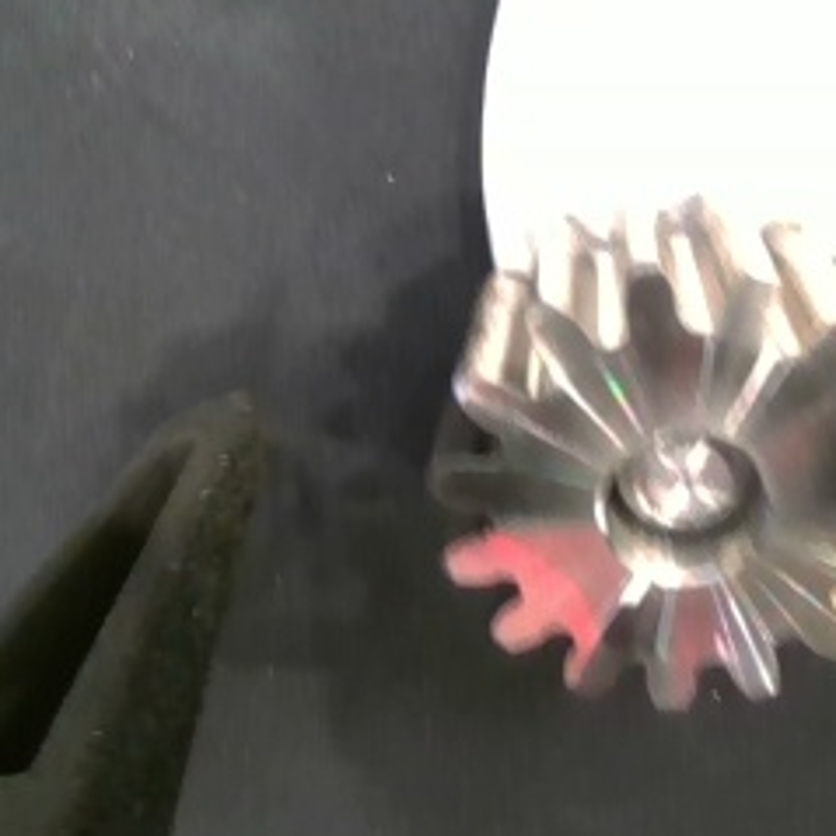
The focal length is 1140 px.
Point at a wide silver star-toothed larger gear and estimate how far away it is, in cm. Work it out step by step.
Location: (680, 456)
Endpoints: (633, 665), (751, 244)
Span in the image = sqrt((751 - 633)^2 + (665 - 244)^2) = 437 px
Real span: about 4.3 cm
Distance = focal length * real span / span in the image = 1140 * 4.3 / 437 = 11.2 cm
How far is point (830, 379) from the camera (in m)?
0.101
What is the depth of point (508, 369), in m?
0.106
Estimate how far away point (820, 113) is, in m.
0.125
